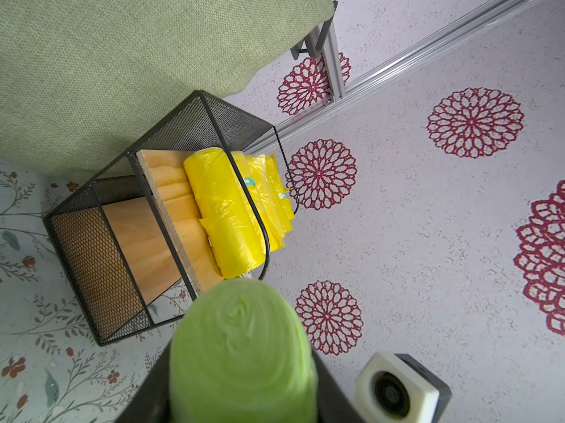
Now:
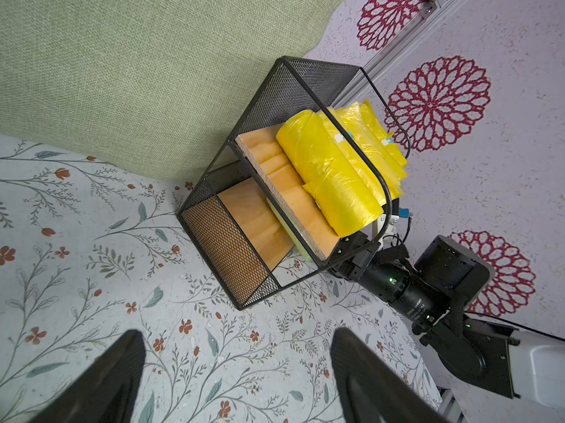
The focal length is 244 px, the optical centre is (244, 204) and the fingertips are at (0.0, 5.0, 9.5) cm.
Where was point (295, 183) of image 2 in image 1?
[192, 216]
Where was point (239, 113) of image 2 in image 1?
[148, 127]
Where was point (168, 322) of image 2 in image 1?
out of view
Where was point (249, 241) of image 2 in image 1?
[128, 267]
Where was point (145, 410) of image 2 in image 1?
out of view
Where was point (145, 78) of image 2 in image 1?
[31, 46]
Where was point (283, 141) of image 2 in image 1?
[189, 170]
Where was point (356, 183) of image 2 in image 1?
[247, 229]
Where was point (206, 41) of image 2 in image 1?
[124, 40]
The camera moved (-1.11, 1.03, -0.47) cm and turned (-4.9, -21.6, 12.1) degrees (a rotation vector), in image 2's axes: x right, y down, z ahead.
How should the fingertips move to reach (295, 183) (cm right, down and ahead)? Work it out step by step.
In image 1: (192, 216)
Lens distortion: small, but non-square pixels can throw off triangulation
Depth by eye ≈ 27.0 cm
Right of the camera ≈ 5.7 cm
Down from the camera ≈ -2.1 cm
From the fingertips = (right, down, depth) - fingertips = (5.7, -2.1, 27.0) - (0.0, 5.0, 9.5) = (5.7, -7.1, 17.5) cm
If I closed now, would that point be between the fingertips? no
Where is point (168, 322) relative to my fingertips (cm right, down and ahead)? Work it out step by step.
In image 1: out of view, so can't triangulate
Depth by eye ≈ 28.5 cm
Right of the camera ≈ -8.8 cm
Down from the camera ≈ 13.0 cm
From the fingertips = (right, down, depth) - fingertips = (-8.8, 13.0, 28.5) - (0.0, 5.0, 9.5) = (-8.8, 8.0, 19.0) cm
If I closed now, would that point be between the fingertips? no
